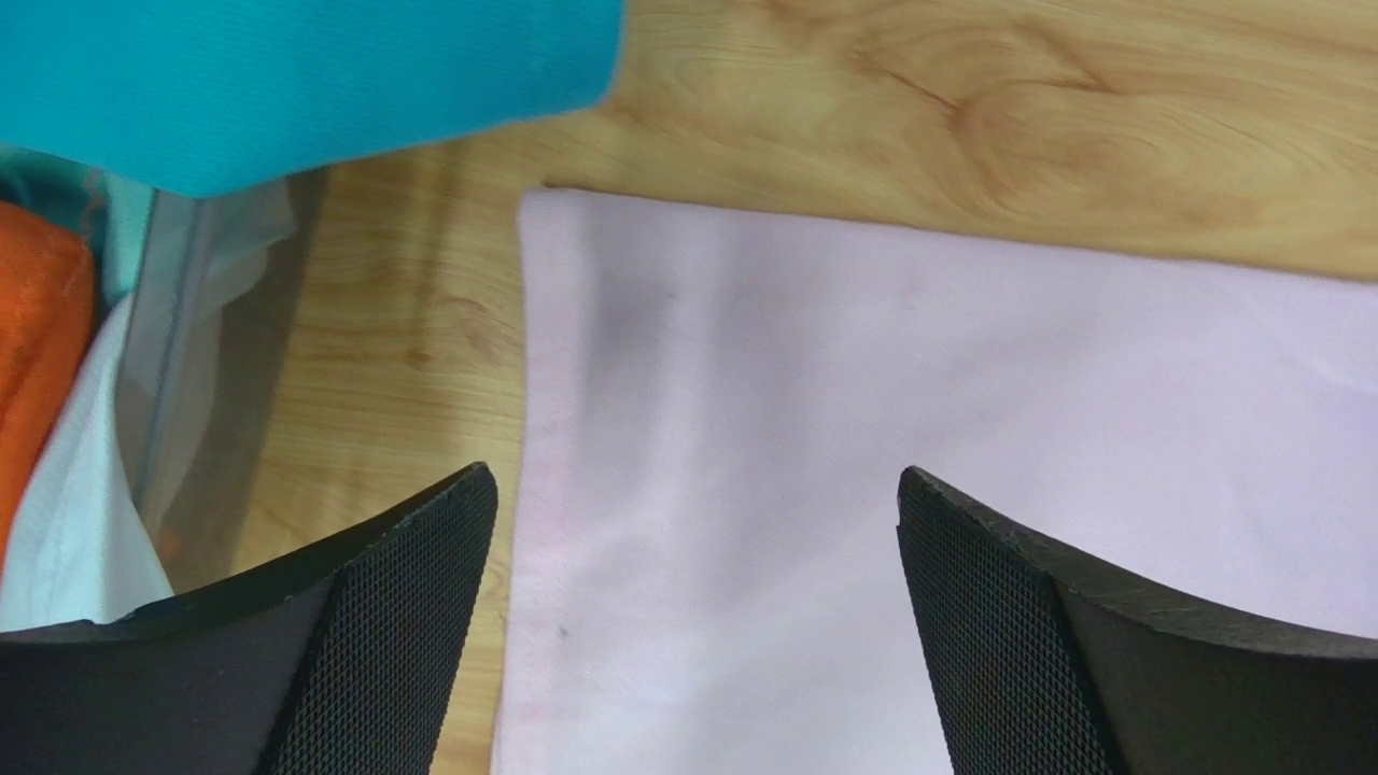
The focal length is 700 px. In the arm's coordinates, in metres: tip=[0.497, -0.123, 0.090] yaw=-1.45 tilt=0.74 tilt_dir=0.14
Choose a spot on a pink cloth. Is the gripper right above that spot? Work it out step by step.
Pink cloth: at (777, 356)
Spot straight below the gripper: (700, 423)
Error right in the picture: about 0.024 m
Error up in the picture: about 0.021 m
Picture right, in the arm's axes = (cos(yaw), sin(yaw)) = (cos(-1.45), sin(-1.45)) = (0.121, -0.993)
Picture up, in the arm's axes = (-sin(yaw), cos(yaw)) = (0.993, 0.121)
Move = error right * picture right + error up * picture up = 0.024 * (0.121, -0.993) + 0.021 * (0.993, 0.121) = (0.024, -0.021) m
Goal = tip + move = (0.497, -0.123) + (0.024, -0.021) = (0.521, -0.144) m
Length of the move = sqrt(0.024^2 + (-0.021)^2) = 0.032 m
Lined up (within 0.02 m)? 0.032 >= 0.02, so no
